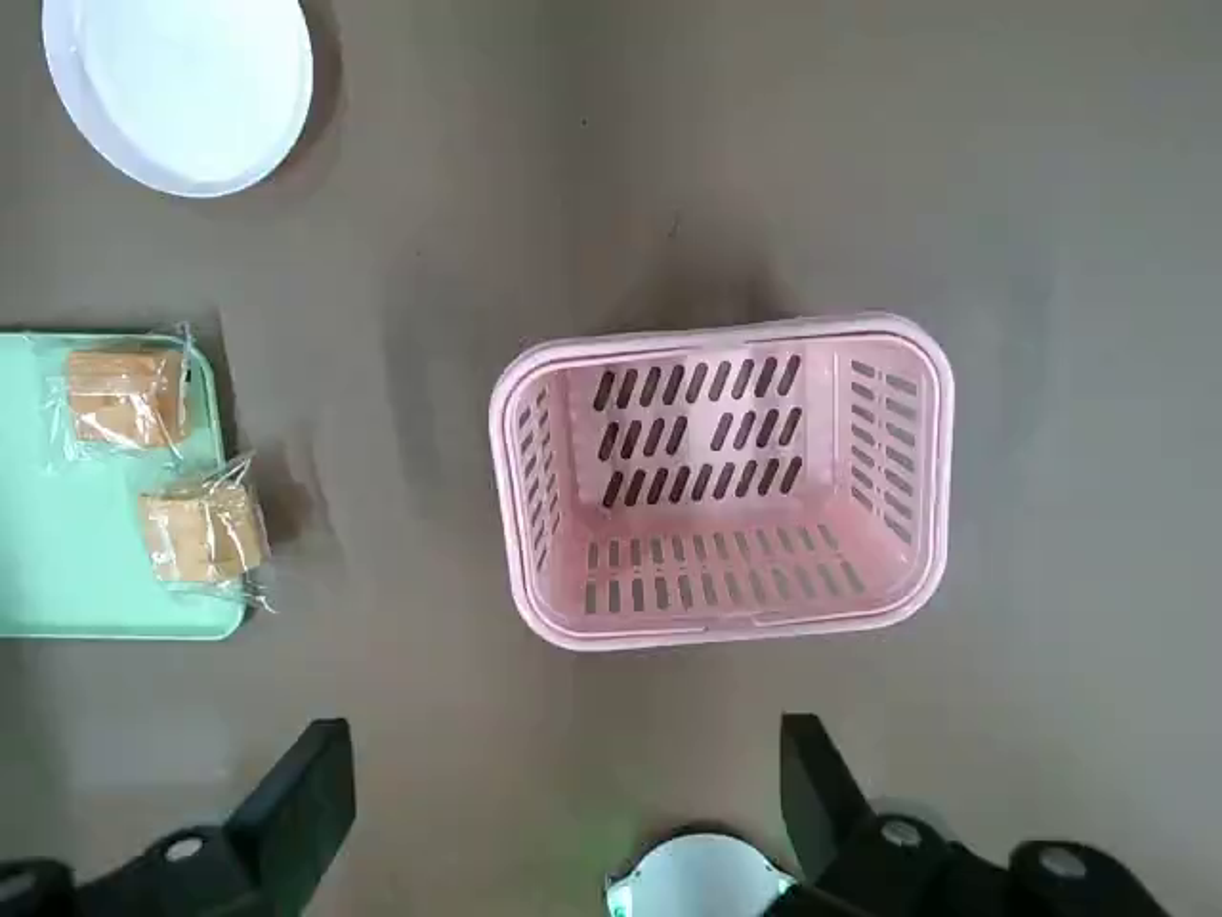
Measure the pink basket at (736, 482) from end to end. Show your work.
Physical size ~ 27.3 cm
Edges: (500, 500), (949, 466)
Size in pixels = sqrt((949 - 500)**2 + (500 - 466)**2) = 450 px
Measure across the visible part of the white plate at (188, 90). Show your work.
Physical size ~ 17.8 cm
Edges: (62, 98), (310, 98)
Size in pixels = 310 - 62 = 248 px
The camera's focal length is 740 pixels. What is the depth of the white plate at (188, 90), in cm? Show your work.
Depth = focal length * physical size / size in pixels = 740 * 17.8 / 248 = 53.1 cm
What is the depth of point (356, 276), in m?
0.565
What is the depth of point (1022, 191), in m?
0.537
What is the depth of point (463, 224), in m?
0.553
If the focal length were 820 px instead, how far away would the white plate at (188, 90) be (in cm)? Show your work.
Depth = focal length * physical size / size in pixels = 820 * 17.8 / 248 = 58.9 cm
